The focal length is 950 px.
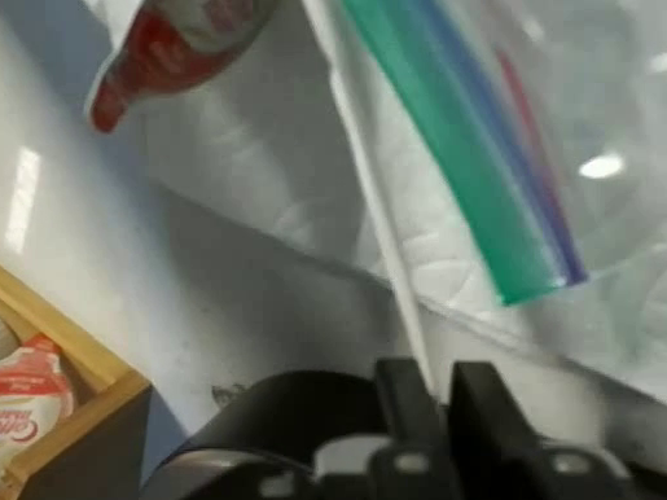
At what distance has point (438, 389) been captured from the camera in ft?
0.685

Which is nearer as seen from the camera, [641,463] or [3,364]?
[641,463]

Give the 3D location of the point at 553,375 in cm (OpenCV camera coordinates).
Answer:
(4.3, 2.5, 18.8)

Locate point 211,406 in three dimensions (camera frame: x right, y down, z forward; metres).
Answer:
(-0.035, 0.045, 0.267)

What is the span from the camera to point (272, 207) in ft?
0.691

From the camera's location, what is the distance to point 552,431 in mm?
195

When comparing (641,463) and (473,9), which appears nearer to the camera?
(473,9)

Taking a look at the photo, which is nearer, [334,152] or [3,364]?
[334,152]

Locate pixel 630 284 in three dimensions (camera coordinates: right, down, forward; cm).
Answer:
(4.9, 0.6, 16.2)

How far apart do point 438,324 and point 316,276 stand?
0.103 ft

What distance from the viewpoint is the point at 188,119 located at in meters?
0.214

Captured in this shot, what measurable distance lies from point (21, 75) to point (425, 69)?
140 millimetres

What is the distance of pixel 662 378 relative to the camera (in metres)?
0.165

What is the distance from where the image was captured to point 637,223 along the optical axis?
0.156m

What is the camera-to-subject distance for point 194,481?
0.680 ft

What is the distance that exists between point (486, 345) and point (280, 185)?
55 millimetres

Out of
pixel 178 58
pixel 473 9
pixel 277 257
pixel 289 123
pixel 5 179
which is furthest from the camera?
pixel 5 179

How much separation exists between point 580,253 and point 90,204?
148 mm

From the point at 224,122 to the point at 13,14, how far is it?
73 millimetres

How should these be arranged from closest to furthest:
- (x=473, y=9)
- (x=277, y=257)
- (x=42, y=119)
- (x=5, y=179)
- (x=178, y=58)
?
(x=473, y=9) < (x=178, y=58) < (x=277, y=257) < (x=42, y=119) < (x=5, y=179)

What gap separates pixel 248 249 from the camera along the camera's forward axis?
0.227 meters

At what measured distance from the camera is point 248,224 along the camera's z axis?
0.729 feet

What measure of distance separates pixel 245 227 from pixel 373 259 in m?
0.038
